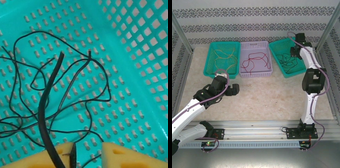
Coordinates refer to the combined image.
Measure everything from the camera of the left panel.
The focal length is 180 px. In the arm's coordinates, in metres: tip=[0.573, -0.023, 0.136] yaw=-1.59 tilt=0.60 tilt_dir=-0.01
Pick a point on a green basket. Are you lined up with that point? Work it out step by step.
Green basket: at (162, 61)
Spot straight below the gripper: (88, 128)
Offset right in the image ~ 0.069 m
Offset up in the image ~ 0.065 m
Image right, in the arm's axes = (cos(yaw), sin(yaw)) = (cos(-1.59), sin(-1.59)) = (-0.019, -1.000)
Image up, in the arm's axes = (-sin(yaw), cos(yaw)) = (1.000, -0.019)
Move = offset right * image right + offset up * image up = 0.069 * (-0.019, -1.000) + 0.065 * (1.000, -0.019) = (0.064, -0.070) m
Target = tip + move = (0.573, -0.023) + (0.064, -0.070) = (0.637, -0.093) m
Distance to move = sqrt(0.064**2 + (-0.070)**2) = 0.095 m
Lined up (within 0.02 m)? 0.095 >= 0.02, so no
